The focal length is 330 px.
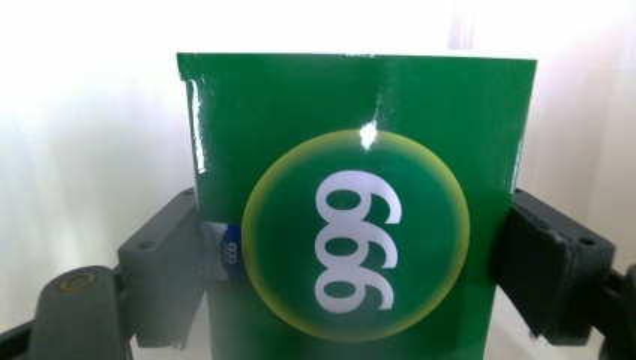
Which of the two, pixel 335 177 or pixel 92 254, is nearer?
pixel 335 177

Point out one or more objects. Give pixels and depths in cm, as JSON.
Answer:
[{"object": "green box", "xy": [360, 210], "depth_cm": 7.5}]

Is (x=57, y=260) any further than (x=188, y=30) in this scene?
Yes

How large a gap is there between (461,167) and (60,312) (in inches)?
3.22

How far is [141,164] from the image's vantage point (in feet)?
0.652

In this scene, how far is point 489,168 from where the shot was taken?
0.073 m

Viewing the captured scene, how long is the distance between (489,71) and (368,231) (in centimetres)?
4.3

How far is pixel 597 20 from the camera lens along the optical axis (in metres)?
0.164

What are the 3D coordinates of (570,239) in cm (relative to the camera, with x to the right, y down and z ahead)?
(5.1, 1.2, 6.5)

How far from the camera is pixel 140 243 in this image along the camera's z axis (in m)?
0.067

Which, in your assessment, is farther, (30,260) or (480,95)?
(30,260)

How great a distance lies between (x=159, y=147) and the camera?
196 millimetres

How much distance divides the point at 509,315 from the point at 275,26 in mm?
225

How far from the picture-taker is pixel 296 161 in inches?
2.89

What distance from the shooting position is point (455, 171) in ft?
0.241

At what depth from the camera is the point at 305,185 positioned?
7.4 centimetres

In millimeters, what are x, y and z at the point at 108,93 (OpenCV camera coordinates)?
(-122, -50, 189)
